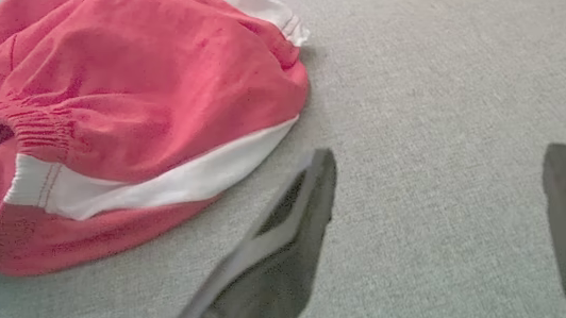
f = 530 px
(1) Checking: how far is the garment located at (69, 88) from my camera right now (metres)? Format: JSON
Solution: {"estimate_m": 0.277}
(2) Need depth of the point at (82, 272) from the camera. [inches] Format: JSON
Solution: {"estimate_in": 10.0}
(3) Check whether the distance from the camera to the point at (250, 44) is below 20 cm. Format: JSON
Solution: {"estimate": false}
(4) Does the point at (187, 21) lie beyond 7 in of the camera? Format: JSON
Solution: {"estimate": true}
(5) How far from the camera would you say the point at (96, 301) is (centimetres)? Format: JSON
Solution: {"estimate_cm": 24.0}
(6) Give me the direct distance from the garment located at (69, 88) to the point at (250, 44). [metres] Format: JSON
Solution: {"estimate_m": 0.084}
